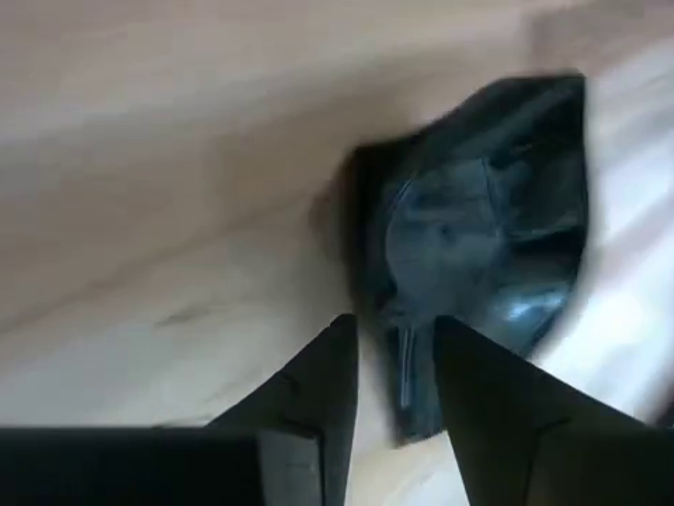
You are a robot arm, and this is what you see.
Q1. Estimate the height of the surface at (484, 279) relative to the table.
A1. About 19 millimetres

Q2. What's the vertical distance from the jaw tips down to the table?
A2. About 39 millimetres

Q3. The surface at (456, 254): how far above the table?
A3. About 17 millimetres

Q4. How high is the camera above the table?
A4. About 112 millimetres

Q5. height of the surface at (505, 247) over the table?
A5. About 20 millimetres

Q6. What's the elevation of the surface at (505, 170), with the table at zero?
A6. About 18 millimetres

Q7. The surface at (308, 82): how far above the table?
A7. About 0 millimetres

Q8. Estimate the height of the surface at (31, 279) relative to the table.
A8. About 0 millimetres

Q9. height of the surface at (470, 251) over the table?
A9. About 18 millimetres

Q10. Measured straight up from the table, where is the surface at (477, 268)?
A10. About 19 millimetres

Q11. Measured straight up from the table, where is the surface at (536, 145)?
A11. About 20 millimetres

